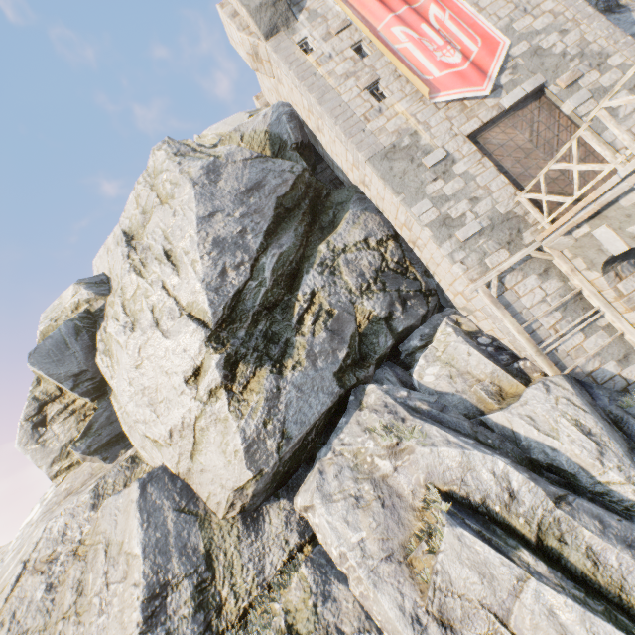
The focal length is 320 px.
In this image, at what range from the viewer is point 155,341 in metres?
10.5

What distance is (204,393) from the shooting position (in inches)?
356

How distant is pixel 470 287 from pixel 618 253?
10.6 ft

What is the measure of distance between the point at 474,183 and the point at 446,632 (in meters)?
11.1

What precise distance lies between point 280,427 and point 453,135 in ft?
34.6

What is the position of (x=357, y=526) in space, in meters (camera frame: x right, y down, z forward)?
(0.93, 4.82, 7.32)

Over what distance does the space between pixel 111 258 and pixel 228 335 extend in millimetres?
8846

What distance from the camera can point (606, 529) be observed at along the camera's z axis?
5.82 metres

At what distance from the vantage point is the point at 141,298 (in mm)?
11719

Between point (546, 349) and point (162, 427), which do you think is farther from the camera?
point (162, 427)

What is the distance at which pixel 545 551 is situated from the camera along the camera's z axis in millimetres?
5988

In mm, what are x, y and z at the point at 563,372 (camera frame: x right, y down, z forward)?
(6574, 1474, 8500)

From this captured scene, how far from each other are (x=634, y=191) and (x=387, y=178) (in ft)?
19.8

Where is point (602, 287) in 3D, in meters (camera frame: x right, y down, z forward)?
(7.66, -0.81, 8.53)

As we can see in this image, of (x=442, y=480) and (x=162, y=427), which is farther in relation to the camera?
(x=162, y=427)

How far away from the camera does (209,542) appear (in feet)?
28.8

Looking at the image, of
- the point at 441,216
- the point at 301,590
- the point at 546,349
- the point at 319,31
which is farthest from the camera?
the point at 319,31

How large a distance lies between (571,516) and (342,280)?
26.2 feet

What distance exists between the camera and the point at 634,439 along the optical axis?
7504 millimetres

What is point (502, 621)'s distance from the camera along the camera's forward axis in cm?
557

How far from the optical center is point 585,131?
21.0 feet

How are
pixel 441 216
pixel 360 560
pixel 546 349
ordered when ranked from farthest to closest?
pixel 441 216 → pixel 546 349 → pixel 360 560

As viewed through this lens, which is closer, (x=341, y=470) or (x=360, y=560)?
(x=360, y=560)
